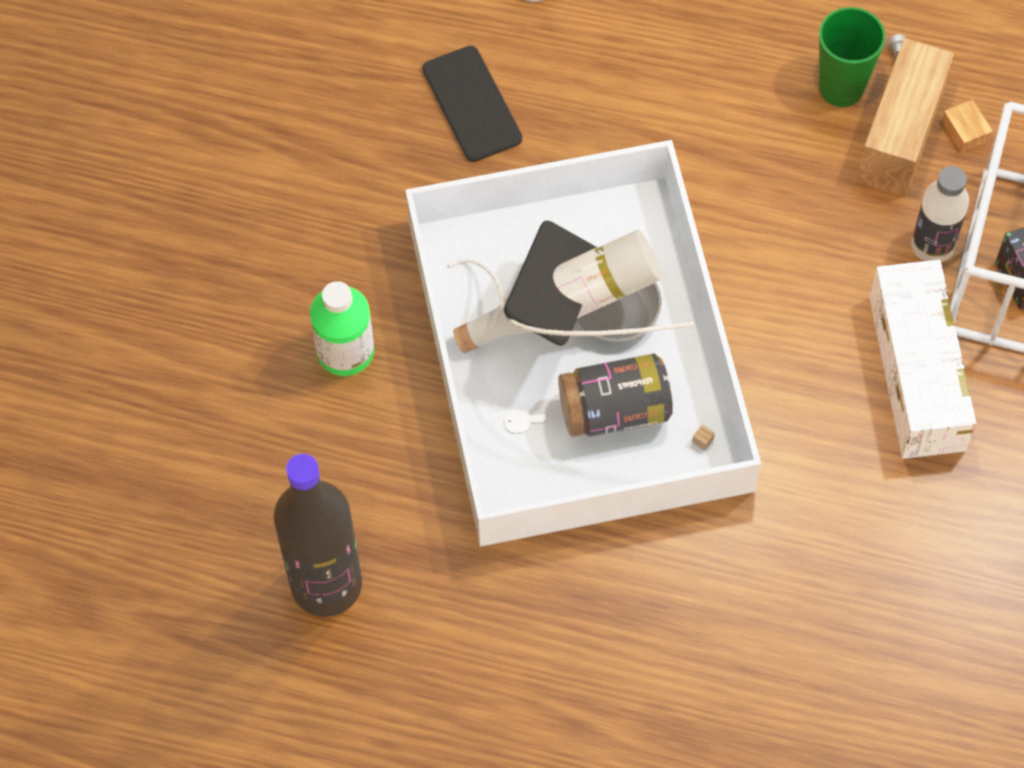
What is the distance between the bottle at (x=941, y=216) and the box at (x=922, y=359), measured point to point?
0.16 m.
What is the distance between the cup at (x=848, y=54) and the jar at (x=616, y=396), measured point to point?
0.53 m.
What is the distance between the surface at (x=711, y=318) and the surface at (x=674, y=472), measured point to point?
0.17 m.
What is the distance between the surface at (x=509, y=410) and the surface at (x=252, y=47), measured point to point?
0.56 m.
